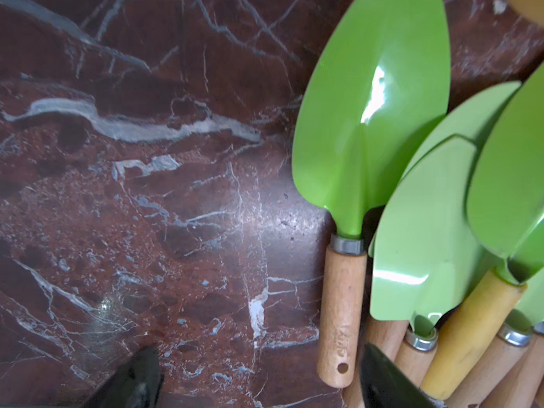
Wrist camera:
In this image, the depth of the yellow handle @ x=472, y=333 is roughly 16.1 cm.
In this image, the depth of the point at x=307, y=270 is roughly 17.0 cm.
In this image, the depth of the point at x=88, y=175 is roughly 13.8 cm.
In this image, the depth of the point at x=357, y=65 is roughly 11.4 cm.
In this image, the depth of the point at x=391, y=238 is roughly 14.3 cm.
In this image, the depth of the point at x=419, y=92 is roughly 12.4 cm.
